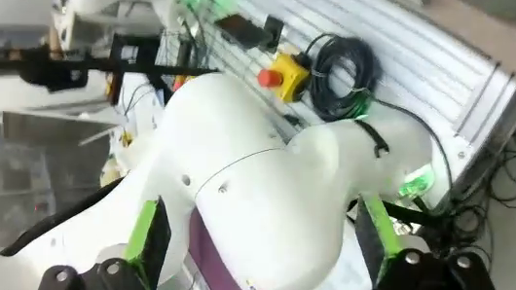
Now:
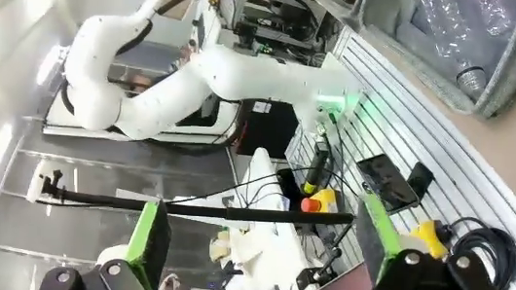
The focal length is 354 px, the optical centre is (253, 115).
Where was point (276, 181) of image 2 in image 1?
[147, 81]
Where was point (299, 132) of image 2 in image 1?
[164, 41]
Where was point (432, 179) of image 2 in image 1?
[283, 24]
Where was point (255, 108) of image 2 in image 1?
[123, 53]
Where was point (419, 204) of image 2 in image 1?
[276, 49]
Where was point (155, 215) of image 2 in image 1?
on the gripper
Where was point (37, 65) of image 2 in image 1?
out of view
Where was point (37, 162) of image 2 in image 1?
out of view
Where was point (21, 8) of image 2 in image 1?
out of view
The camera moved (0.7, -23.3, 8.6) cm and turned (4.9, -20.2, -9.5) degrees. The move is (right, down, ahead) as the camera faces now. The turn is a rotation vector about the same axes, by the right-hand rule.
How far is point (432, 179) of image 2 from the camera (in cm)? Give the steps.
Same point in image 1: (283, 24)
Lens distortion: too large to triangulate
Depth ≈ 63.3 cm
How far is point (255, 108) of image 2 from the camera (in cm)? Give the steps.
Same point in image 1: (123, 53)
Lens distortion: too large to triangulate
Depth ≈ 227.3 cm
